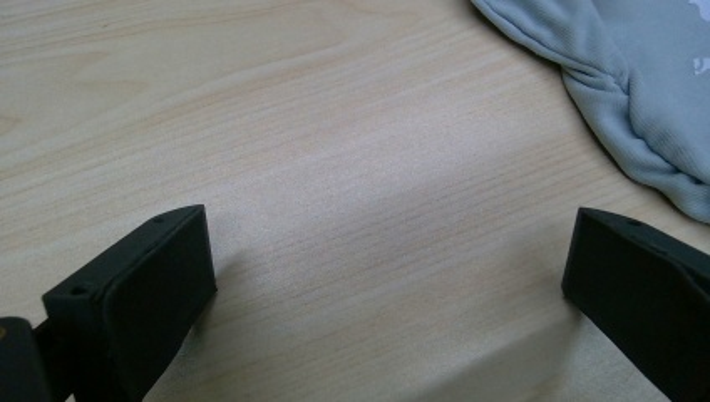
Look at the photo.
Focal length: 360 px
The vector from the shirt near (x=635, y=92) to the spot at (x=69, y=64) has a length of 0.193 meters.
The vector from the spot at (x=561, y=245) to the spot at (x=657, y=270) has a length of 0.039 meters.
The vector from the spot at (x=32, y=24) to the spot at (x=82, y=64) has a length of 0.034 meters.
